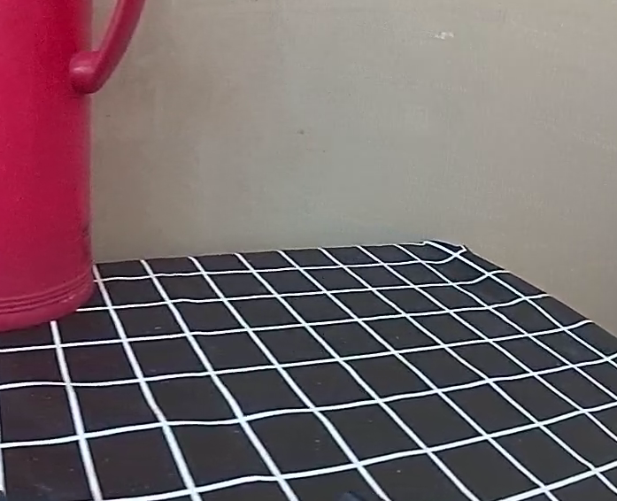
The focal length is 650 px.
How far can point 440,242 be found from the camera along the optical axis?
24.06 inches

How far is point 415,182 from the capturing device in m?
0.614

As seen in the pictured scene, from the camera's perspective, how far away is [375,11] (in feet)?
1.792

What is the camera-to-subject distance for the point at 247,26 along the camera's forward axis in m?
0.501

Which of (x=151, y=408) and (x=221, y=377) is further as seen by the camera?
(x=221, y=377)

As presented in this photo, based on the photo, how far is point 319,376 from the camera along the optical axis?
1.169ft

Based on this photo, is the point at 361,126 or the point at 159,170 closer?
the point at 159,170

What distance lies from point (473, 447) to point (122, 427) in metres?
0.169

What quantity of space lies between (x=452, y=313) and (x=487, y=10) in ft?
1.036

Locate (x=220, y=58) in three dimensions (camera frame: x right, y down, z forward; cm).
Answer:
(-6.4, -15.1, 49.9)

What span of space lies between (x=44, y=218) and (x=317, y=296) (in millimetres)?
194

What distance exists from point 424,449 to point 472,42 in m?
0.430

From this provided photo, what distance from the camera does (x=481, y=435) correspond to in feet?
1.043

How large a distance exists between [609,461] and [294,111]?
1.186ft

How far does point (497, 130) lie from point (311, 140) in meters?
0.211

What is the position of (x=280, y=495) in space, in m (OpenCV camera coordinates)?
(-0.010, 0.099, 0.255)

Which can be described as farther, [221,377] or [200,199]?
[200,199]

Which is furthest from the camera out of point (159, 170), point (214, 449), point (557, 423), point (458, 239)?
point (458, 239)

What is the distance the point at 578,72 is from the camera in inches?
26.57

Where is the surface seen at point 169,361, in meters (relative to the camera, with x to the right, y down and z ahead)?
(-0.075, 0.060, 0.348)

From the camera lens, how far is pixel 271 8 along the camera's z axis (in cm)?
50.6

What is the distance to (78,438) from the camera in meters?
0.270

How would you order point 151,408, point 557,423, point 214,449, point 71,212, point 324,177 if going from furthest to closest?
point 324,177, point 71,212, point 557,423, point 151,408, point 214,449
